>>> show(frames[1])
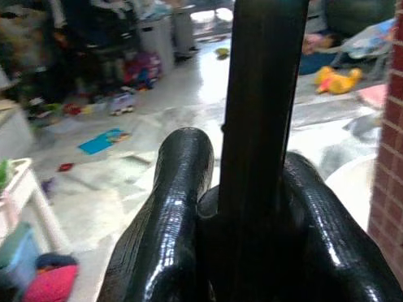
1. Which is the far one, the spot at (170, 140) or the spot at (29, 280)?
the spot at (29, 280)
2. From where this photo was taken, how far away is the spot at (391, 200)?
around 24.9 inches
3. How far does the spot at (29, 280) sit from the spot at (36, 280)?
around 1.6 inches
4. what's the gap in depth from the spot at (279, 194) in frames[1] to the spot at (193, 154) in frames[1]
around 1.0 inches
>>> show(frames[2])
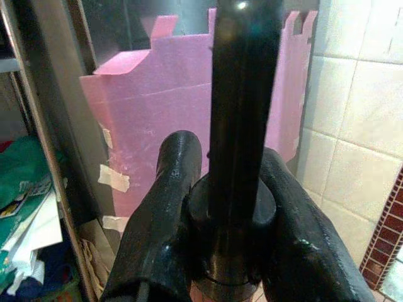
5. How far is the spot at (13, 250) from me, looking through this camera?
around 21.3 inches
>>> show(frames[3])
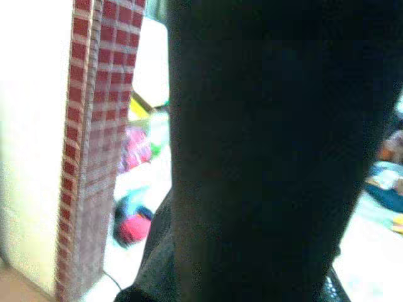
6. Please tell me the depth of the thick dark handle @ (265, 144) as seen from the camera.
around 2.4 inches
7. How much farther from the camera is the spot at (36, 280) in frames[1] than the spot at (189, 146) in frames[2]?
37.2 inches
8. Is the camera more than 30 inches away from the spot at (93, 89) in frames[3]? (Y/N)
N
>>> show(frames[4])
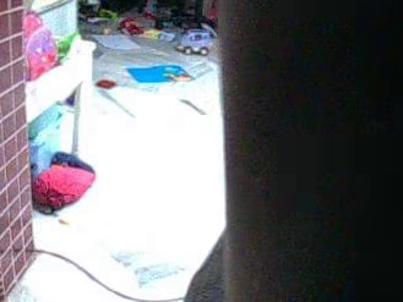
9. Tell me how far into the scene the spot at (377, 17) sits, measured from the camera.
around 2.4 inches
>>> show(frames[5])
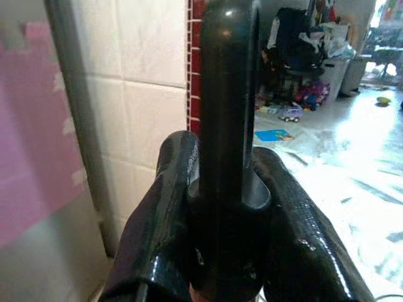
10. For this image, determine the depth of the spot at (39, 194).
around 21.9 inches
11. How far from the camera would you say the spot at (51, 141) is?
around 22.1 inches
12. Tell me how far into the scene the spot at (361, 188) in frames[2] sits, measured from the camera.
around 30.4 inches
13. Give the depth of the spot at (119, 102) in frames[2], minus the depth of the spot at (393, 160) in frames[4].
12.1 inches
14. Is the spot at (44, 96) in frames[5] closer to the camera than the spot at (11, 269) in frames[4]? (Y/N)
Y
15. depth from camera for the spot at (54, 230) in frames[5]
around 24.2 inches
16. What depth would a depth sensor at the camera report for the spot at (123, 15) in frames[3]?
around 22.9 inches
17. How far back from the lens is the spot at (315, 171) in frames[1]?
around 3.1 inches
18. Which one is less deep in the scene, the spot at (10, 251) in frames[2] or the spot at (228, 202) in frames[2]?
the spot at (228, 202) in frames[2]
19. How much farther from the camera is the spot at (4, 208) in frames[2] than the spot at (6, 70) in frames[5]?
5.1 inches
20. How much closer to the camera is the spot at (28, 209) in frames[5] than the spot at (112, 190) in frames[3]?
10.6 inches
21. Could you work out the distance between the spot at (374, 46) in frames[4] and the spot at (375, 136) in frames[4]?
around 0.5 inches
